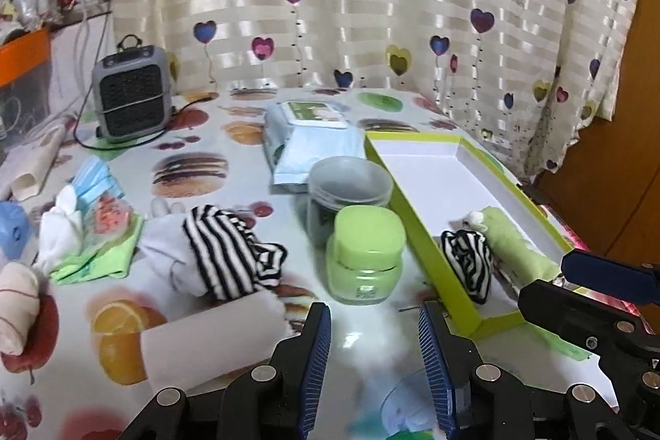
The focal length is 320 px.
For the white cloth roll located at (185,353) to end up at the green lid located at (368,237), does it shift right or left? -> right
When the green cloth located at (112,260) is moved to the green lid located at (368,237), does it go right or left in the photo? -> right
In the picture, does the path from the green cloth located at (112,260) to the white cloth roll located at (185,353) go down or up? -> down
From what you can see on screen, is the green lid located at (368,237) up or down from the white cloth roll located at (185,353)? -> up
